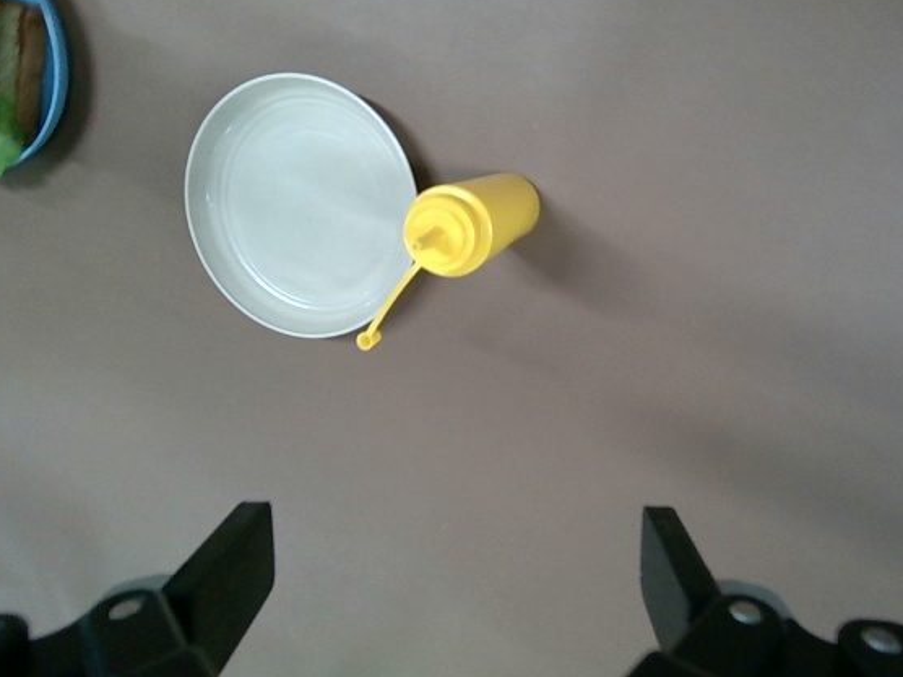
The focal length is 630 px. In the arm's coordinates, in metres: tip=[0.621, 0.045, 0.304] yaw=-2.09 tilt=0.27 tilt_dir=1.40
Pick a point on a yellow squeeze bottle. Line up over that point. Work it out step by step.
Yellow squeeze bottle: at (462, 223)
Going straight down, the gripper lands at: (592, 287)
Gap right in the image ≈ -0.049 m
Gap up in the image ≈ 0.060 m
Image right, in the arm's axes = (cos(yaw), sin(yaw)) = (cos(-2.09), sin(-2.09)) = (-0.496, -0.868)
Image up, in the arm's axes = (-sin(yaw), cos(yaw)) = (0.868, -0.496)
Move = gap right · image right + gap up · image up = -0.049 · (-0.496, -0.868) + 0.060 · (0.868, -0.496) = (0.076, 0.013) m
New position = tip + move = (0.621, 0.045) + (0.076, 0.013) = (0.697, 0.058) m
Distance to move = √(0.076² + 0.013²) = 0.077 m
Already lined up (within 0.02 m)? 0.077 ≥ 0.02, so no
